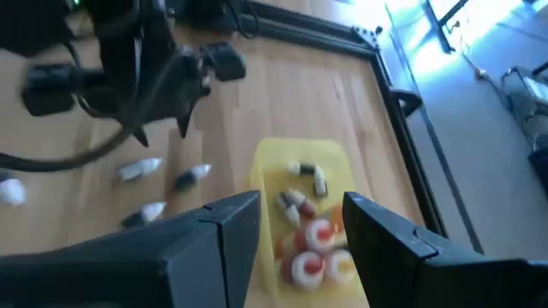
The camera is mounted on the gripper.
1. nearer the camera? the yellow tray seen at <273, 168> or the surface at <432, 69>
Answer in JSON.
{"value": "yellow tray seen at <273, 168>"}
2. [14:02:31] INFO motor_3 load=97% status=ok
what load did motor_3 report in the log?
97%
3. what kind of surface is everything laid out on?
a light wooden tabletop
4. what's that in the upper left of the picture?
it's a black robot arm or gripper with a cable hanging off it.
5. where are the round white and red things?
they're in the yellow tray.
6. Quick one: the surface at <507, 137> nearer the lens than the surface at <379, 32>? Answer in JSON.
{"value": false}
